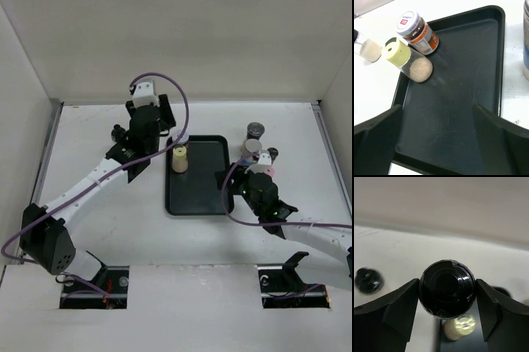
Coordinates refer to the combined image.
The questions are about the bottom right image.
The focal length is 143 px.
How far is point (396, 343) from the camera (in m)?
0.092
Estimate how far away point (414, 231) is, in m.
0.544
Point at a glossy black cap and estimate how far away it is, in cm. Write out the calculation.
Position in the image: (446, 288)
Opposite edges: (444, 259), (449, 319)
Apparent span = √((449 − 444)² + (319 − 259)²) = 60 px
True span ≈ 5.5 cm
Distance = focal length × true span / apparent span = 143 × 5.5 / 60 = 13.1 cm
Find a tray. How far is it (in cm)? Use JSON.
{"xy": [475, 337], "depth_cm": 40.4}
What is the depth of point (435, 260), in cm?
50.1
